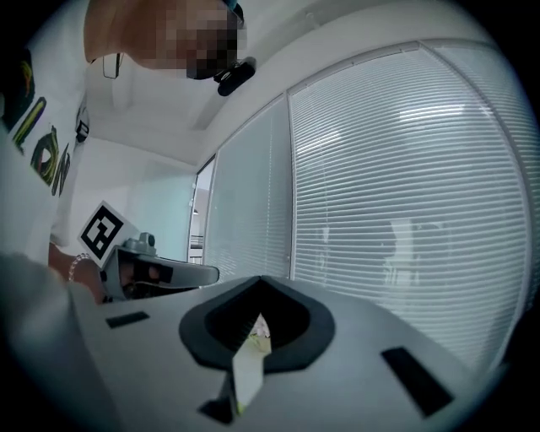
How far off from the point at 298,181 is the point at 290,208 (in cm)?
14.7

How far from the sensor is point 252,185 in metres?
0.902

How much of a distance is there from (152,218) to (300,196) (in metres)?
2.183

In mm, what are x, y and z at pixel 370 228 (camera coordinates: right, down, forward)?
(384, 49, 381)

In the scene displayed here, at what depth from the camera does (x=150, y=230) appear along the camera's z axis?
62.32 inches

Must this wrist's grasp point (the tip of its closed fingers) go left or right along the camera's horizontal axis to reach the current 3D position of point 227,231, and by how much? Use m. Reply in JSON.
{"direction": "left", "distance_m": 0.305}

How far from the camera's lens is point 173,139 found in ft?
6.184

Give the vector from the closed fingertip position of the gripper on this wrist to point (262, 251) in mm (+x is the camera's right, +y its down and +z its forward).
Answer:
(-3, 162, 627)

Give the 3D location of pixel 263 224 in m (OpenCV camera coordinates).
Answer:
(-0.005, 0.057, 0.763)

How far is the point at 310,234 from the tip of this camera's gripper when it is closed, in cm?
49.7

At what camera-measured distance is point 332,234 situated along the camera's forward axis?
484 mm

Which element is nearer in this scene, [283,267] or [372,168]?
[372,168]

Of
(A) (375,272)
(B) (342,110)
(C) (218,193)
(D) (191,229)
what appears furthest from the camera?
(D) (191,229)

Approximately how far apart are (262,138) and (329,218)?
78.6 centimetres

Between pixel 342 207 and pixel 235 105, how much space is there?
1.881 meters

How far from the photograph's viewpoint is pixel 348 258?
0.422 meters

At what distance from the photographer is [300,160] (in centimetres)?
64.6

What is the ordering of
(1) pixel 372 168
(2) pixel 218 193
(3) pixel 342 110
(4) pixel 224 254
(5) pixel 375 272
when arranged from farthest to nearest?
(2) pixel 218 193
(4) pixel 224 254
(3) pixel 342 110
(1) pixel 372 168
(5) pixel 375 272

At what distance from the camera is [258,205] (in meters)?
0.820

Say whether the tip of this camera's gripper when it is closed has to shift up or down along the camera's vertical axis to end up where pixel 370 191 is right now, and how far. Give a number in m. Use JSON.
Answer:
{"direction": "up", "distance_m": 0.138}

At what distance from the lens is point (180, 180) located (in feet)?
6.503

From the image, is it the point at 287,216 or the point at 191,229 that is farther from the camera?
the point at 191,229

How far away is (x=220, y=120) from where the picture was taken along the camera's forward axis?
1.727 meters

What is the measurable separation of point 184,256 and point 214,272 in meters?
2.284

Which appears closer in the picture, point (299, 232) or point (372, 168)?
point (372, 168)

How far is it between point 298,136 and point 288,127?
0.133 m

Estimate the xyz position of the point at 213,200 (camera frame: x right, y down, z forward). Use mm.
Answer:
(-570, -158, 1353)
